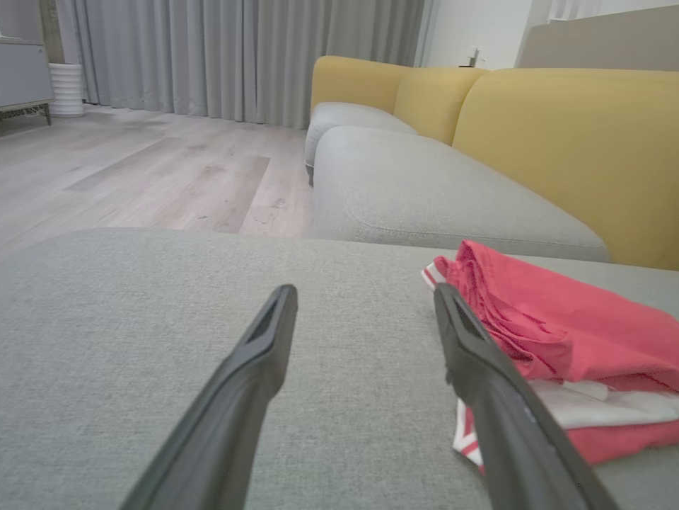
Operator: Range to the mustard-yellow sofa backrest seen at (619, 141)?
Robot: About 0.695m.
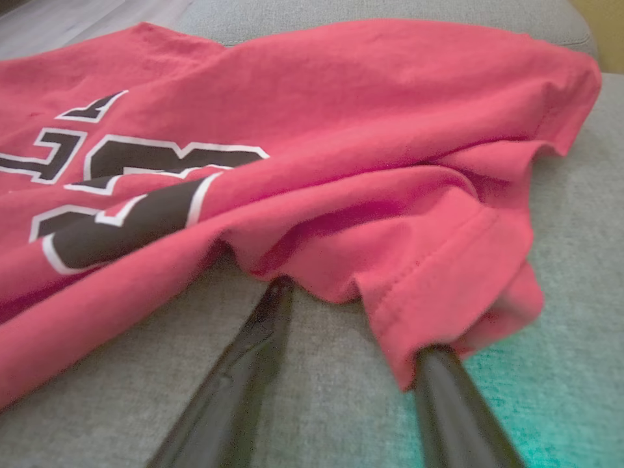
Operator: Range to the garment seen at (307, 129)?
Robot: About 0.146m.
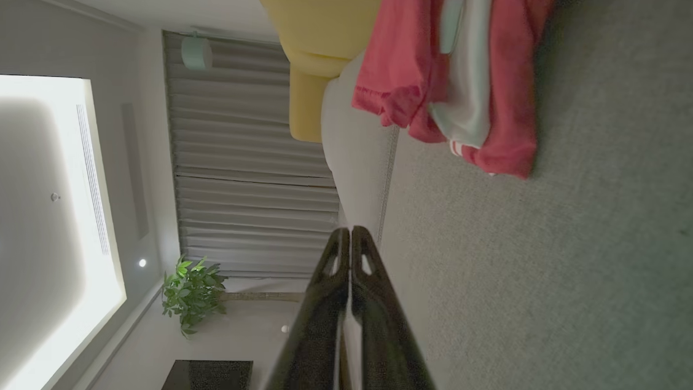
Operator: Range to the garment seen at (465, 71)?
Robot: About 0.157m.
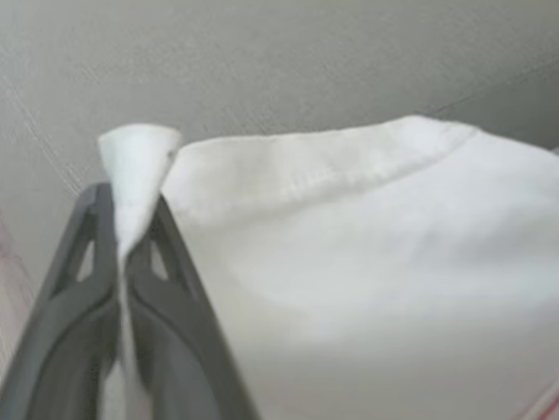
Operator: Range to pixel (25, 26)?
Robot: About 0.609m.
